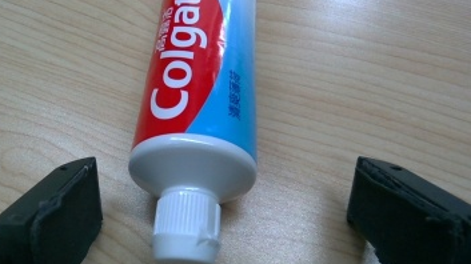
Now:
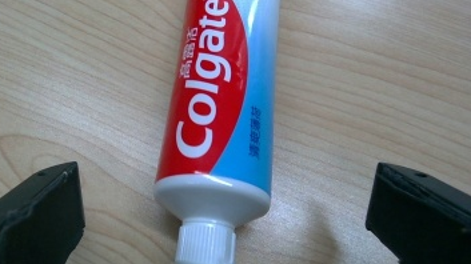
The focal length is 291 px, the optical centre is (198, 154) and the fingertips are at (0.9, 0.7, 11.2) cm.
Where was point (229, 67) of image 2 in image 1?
[204, 35]
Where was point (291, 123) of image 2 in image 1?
[276, 104]
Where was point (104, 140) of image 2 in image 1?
[79, 129]
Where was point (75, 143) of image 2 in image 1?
[48, 134]
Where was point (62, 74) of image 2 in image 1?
[38, 69]
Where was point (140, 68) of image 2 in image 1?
[119, 60]
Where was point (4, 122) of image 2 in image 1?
out of view
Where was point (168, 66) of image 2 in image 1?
[147, 56]
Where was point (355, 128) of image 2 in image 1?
[342, 106]
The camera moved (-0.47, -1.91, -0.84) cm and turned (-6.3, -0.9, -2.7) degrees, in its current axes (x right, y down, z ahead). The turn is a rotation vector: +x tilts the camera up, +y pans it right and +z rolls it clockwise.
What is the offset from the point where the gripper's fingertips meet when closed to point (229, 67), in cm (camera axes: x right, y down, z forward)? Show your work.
Match in image 1: (204, 35)
Lens distortion: small
Corrected for the turn = (204, 35) rotated by (6.3, 0.9, 2.7) degrees = (216, -4)
Shift in y = -4 - 67 = -71 px
Pixels from centre = -4 - 154 = -158 px
Depth = (focal length · move down - pixels from centre · move ahead) / shift = (291 · (-1.91) - (-158) · (-0.84)) / (-71) = (-555.81 - 132.72) / (-71) = -688.53 / (-71) = 9.7 cm
Right of the camera = (x - centre x) · depth / focal length = (229 - 198) · 9.7 / 291 = 1.0 cm
Down from the camera = (y - centre y) · depth / focal length = (67 - 154) · 9.7 / 291 = -2.9 cm
Offset = (right, down, depth) - fingertips = (1.0, -2.9, 9.7) - (0.9, 0.7, 11.2) = (0.1, -3.6, -1.5) cm
Between the fingers? no
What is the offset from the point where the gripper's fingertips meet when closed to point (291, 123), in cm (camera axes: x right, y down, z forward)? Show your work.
Match in image 1: (276, 104)
Lens distortion: small
Corrected for the turn = (276, 104) rotated by (6.3, 0.9, 2.7) degrees = (286, 74)
Shift in y = 74 - 123 = -49 px
Pixels from centre = 74 - 154 = -80 px
Depth = (focal length · move down - pixels from centre · move ahead) / shift = (291 · (-1.91) - (-80) · (-0.84)) / (-49) = (-555.81 - 67.2) / (-49) = -623.01 / (-49) = 12.7 cm
Right of the camera = (x - centre x) · depth / focal length = (291 - 198) · 12.7 / 291 = 4.1 cm
Down from the camera = (y - centre y) · depth / focal length = (123 - 154) · 12.7 / 291 = -1.4 cm
Offset = (right, down, depth) - fingertips = (4.1, -1.4, 12.7) - (0.9, 0.7, 11.2) = (3.2, -2.1, 1.5) cm
Between the fingers? no
